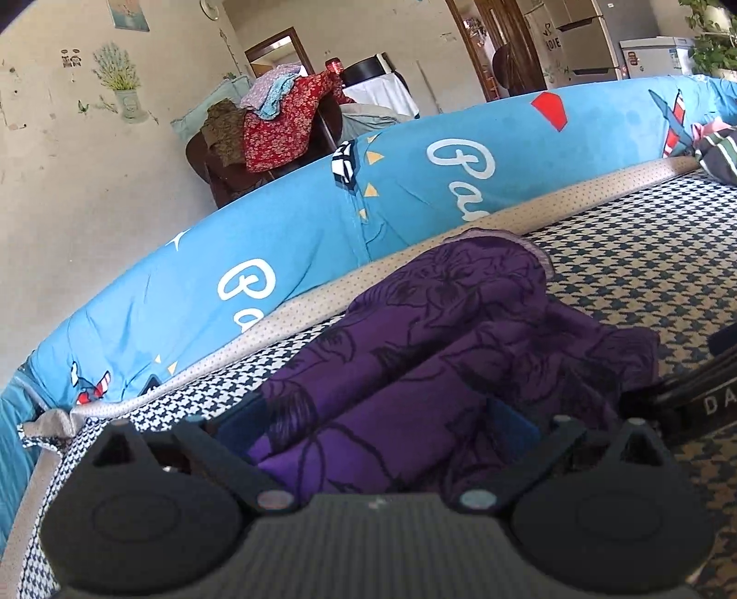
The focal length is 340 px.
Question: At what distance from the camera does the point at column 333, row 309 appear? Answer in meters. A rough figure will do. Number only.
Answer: 0.42

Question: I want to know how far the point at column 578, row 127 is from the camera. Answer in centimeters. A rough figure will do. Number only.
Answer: 39

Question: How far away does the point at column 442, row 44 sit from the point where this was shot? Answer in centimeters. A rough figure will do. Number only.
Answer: 298

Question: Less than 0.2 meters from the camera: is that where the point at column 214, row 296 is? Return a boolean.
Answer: False

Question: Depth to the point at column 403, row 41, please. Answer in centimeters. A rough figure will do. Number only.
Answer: 297

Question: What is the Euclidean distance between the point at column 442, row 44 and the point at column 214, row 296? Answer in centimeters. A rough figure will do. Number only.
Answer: 414

